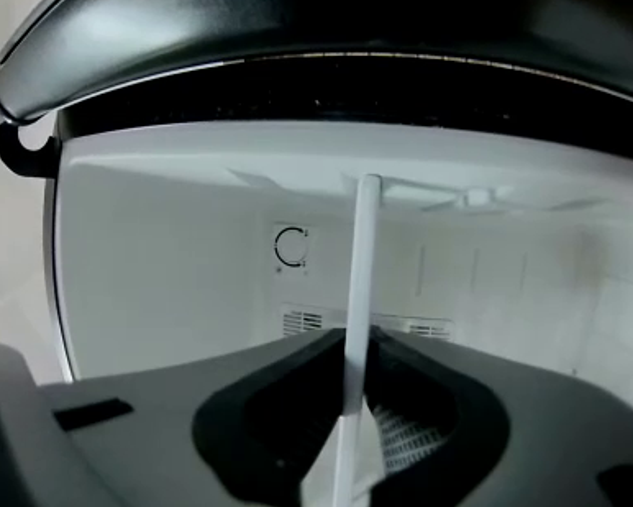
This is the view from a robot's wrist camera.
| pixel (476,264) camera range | 23.6 centimeters |
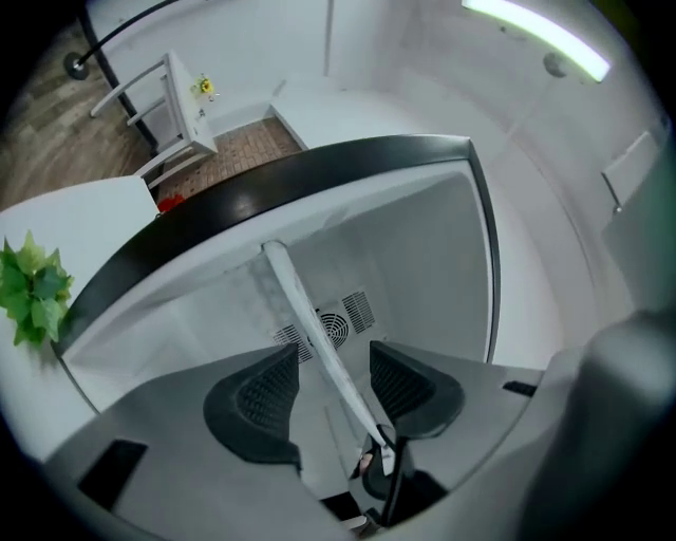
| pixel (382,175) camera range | 7.1 centimeters |
